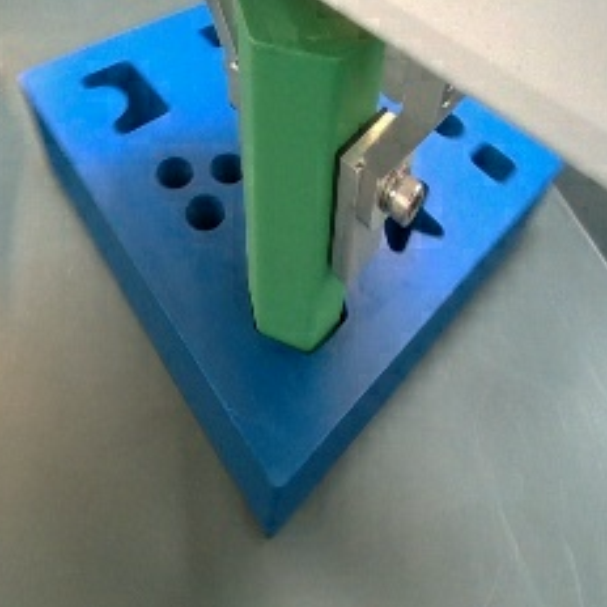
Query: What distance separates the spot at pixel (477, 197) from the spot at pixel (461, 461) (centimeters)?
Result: 10 centimeters
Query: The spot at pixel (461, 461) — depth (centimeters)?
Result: 20 centimeters
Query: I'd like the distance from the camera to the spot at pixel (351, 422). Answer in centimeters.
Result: 17 centimeters
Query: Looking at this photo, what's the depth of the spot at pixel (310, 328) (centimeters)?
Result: 15 centimeters
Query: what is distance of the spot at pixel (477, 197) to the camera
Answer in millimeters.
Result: 219 millimeters
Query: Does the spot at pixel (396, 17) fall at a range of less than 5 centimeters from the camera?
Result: Nope
